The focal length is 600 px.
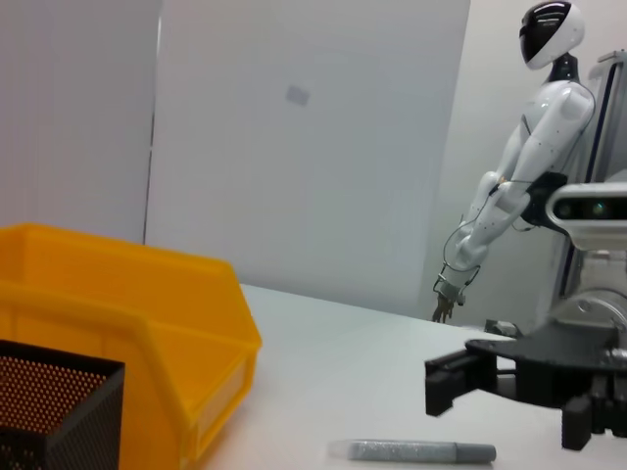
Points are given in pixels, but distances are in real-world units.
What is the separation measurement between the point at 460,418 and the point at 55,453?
0.375 meters

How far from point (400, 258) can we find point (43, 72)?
0.486 metres

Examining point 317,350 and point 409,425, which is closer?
point 409,425

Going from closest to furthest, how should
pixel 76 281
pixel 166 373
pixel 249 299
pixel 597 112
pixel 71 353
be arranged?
pixel 71 353 → pixel 166 373 → pixel 76 281 → pixel 249 299 → pixel 597 112

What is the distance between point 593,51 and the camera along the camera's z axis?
7.557 ft

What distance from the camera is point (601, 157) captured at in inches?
73.10

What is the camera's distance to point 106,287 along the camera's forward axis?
1.604 feet

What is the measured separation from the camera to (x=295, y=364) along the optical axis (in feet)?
1.942

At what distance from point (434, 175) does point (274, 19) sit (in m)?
0.295

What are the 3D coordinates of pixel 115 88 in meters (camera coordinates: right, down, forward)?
(-0.236, -0.183, 0.739)

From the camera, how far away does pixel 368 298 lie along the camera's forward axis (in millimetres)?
834

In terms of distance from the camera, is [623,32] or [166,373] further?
[623,32]

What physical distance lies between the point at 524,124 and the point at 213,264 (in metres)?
1.729

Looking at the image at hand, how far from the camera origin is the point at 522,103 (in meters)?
2.381

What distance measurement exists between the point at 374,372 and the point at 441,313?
154.0cm

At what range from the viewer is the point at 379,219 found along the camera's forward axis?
2.666 feet

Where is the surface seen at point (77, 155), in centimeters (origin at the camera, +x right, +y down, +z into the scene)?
(-26.1, -9.4, 68.4)

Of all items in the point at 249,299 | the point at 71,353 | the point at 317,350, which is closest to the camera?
the point at 71,353

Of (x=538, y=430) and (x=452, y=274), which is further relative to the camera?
(x=452, y=274)

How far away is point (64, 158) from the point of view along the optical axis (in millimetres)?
660

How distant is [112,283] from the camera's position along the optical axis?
0.487 metres

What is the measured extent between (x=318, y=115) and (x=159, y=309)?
413 millimetres

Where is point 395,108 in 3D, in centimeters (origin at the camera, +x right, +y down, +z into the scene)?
(11.6, -17.0, 78.5)
